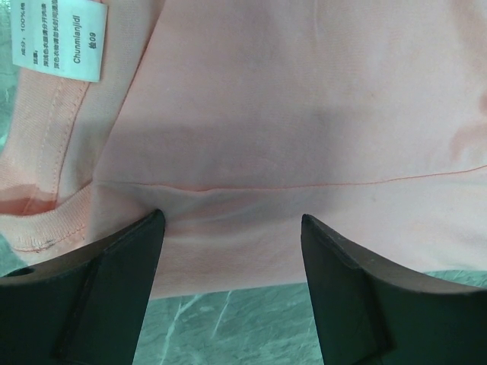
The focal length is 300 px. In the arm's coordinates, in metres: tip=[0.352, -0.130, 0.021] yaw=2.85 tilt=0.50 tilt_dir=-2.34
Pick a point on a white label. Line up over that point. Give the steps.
White label: pixel (60, 38)
Spot straight below the gripper: (225, 206)
Gap right in the picture ≈ -0.062 m
Gap up in the picture ≈ 0.082 m
Picture right, in the arm's axes = (cos(yaw), sin(yaw)) = (cos(2.85), sin(2.85)) = (-0.958, 0.287)
Picture up, in the arm's axes = (-sin(yaw), cos(yaw)) = (-0.287, -0.958)
Move = gap right * picture right + gap up * picture up = -0.062 * (-0.958, 0.287) + 0.082 * (-0.287, -0.958) = (0.036, -0.096) m
New position = tip + move = (0.352, -0.130) + (0.036, -0.096) = (0.388, -0.226) m
Length of the move = sqrt(0.036^2 + (-0.096)^2) = 0.103 m
Lined up to begin with (within 0.02 m)? 0.103 >= 0.02, so no
